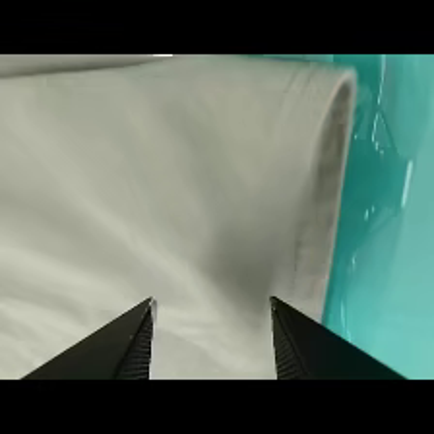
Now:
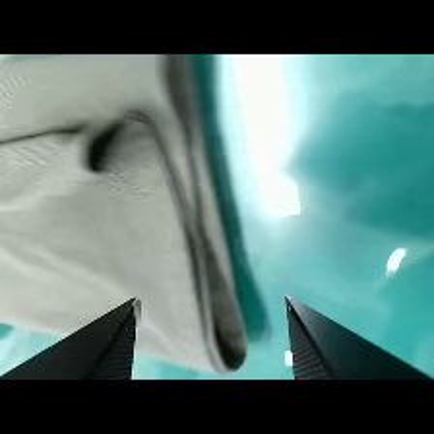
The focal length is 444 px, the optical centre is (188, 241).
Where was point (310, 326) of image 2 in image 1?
on the gripper
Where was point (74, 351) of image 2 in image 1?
on the gripper
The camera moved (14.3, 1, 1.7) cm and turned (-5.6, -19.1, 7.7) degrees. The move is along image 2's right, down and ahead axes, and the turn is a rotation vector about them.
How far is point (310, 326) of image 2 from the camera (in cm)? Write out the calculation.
Match in image 1: it moves with the camera, so can't triangulate
Depth ≈ 16.2 cm
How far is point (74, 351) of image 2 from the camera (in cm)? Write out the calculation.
Match in image 1: it moves with the camera, so can't triangulate
Depth ≈ 14.4 cm
